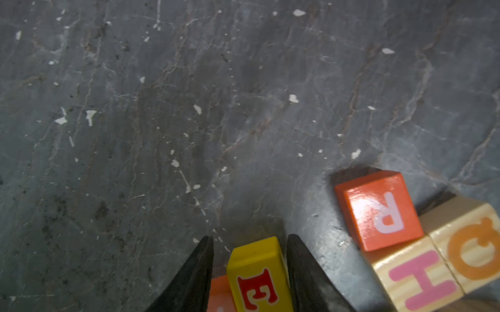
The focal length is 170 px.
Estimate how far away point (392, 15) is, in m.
0.100
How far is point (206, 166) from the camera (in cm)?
11.1
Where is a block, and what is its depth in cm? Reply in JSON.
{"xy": [268, 298], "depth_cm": 8.0}
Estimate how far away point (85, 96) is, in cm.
12.3
